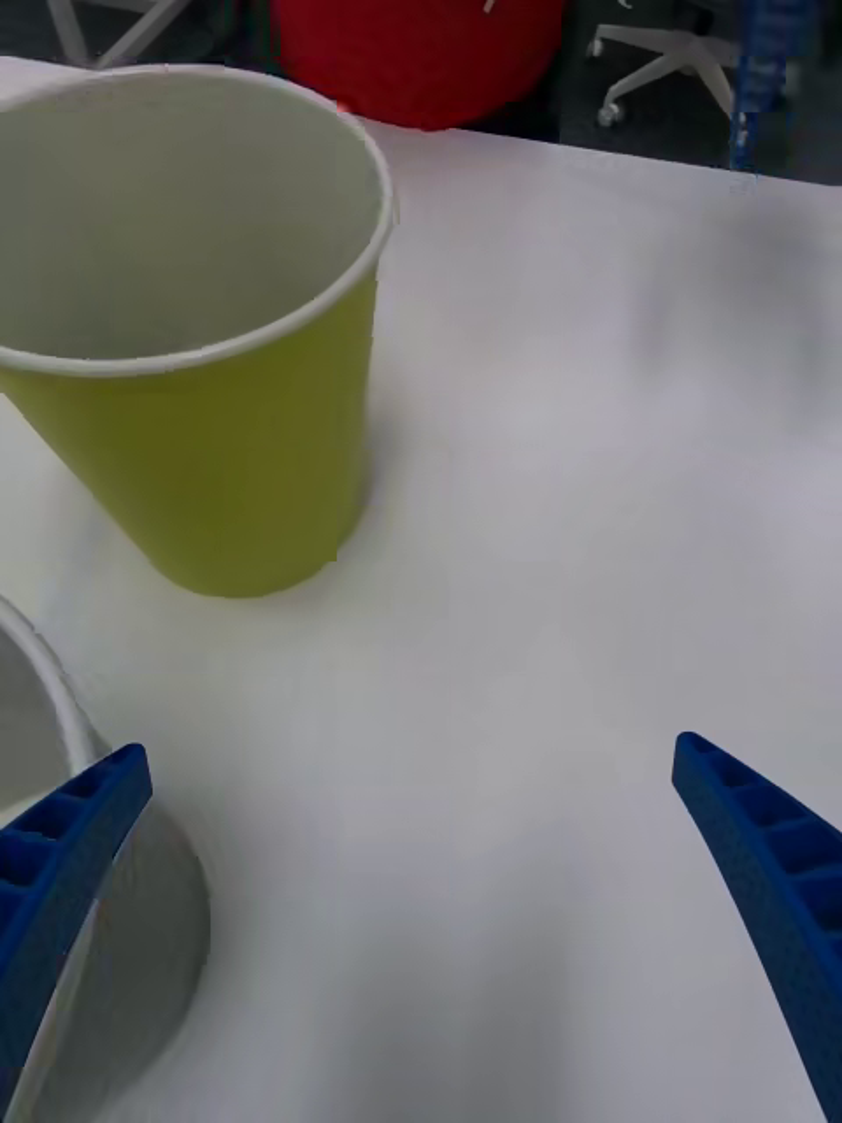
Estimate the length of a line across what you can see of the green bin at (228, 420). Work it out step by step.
Physical size ≈ 28.2 cm
Edges: (196, 67), (196, 592)
Size in pixels = 592 - 67 = 525 px
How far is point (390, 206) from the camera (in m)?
0.286
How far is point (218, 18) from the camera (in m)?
2.238
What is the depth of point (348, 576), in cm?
45.9
